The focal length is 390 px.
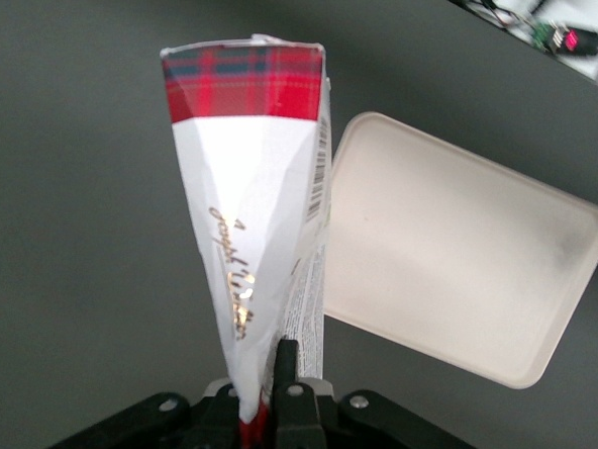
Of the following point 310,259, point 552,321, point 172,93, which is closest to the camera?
point 172,93

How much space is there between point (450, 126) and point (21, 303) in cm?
61.5

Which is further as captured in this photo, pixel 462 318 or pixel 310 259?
pixel 462 318

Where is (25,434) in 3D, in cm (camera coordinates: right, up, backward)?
(-38.2, -29.4, -54.3)

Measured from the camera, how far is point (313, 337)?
0.647 ft

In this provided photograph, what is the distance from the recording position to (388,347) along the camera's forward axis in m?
0.53

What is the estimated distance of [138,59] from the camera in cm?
49.6

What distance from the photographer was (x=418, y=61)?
1.635 feet

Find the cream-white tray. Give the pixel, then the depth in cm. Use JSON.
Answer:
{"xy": [449, 256], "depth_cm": 51.9}

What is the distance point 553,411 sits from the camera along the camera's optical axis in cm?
54.4

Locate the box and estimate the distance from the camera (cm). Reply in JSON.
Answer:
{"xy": [239, 216], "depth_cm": 9.7}

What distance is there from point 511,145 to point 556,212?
0.357ft

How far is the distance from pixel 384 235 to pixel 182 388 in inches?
13.72

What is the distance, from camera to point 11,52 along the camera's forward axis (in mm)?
494

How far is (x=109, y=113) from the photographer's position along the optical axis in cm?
50.2

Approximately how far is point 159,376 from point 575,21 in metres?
0.71

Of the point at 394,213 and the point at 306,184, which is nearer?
the point at 306,184

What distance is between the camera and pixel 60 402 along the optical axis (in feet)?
1.77

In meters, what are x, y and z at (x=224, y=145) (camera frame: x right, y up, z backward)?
(-0.018, 0.019, -0.096)
